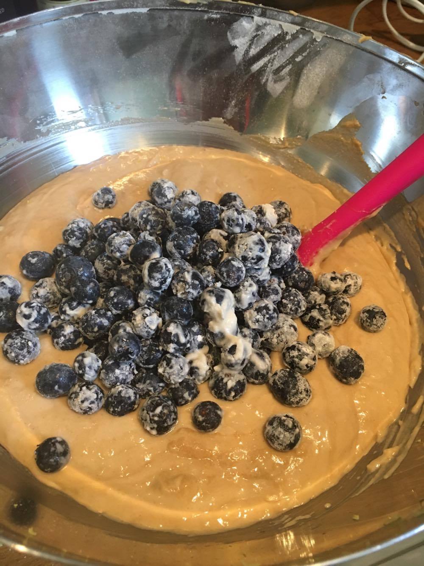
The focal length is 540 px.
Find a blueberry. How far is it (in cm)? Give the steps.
Location: (290, 388)
Endpoints: (271, 376), (310, 400)
Span in pixels = sqrt((310 - 271)^2 + (400 - 376)^2) = 46 px
Physical span: about 1.7 cm
Distance = focal length * physical span / span in pixels = 540 * 1.7 / 46 = 20.0 cm
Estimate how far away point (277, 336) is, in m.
0.208
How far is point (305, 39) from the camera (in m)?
0.261
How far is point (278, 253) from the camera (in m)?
0.216
